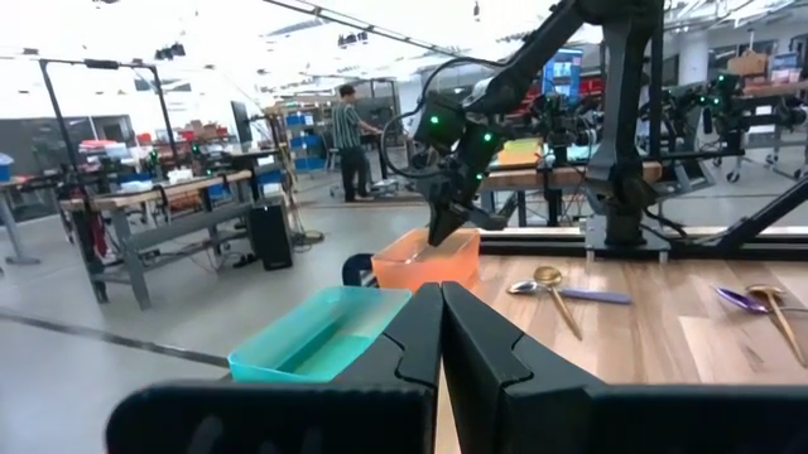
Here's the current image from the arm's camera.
If the end effector should aim straight at the teal bin located at <304, 348>, what in-plane move is needed? Round it. 5 inches left, 10 inches down
Does the TCP fall short of the teal bin located at <304, 348> after 20 inches along its heading? no
